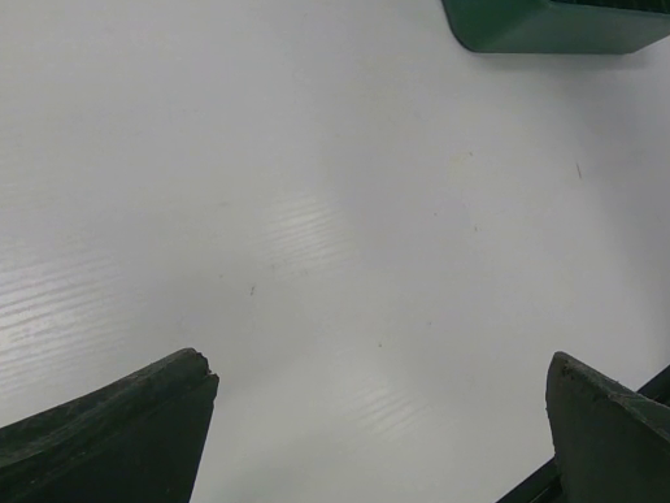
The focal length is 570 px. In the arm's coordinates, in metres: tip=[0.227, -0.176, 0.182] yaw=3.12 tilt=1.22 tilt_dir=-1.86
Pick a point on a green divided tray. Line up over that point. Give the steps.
Green divided tray: pixel (510, 14)
Where the gripper would land: (191, 397)
Error right in the picture ≈ 0.193 m
Error up in the picture ≈ 0.290 m
Picture right, in the arm's axes = (cos(yaw), sin(yaw)) = (cos(3.12), sin(3.12)) = (-1.000, 0.022)
Picture up, in the arm's axes = (-sin(yaw), cos(yaw)) = (-0.022, -1.000)
Move = error right × picture right + error up × picture up = 0.193 × (-1.000, 0.022) + 0.290 × (-0.022, -1.000) = (-0.199, -0.286) m
New position = tip + move = (0.227, -0.176) + (-0.199, -0.286) = (0.028, -0.462) m
Distance to move = √((-0.199)² + (-0.286)²) = 0.348 m
Lined up to begin with (within 0.02 m)? 0.348 ≥ 0.02, so no
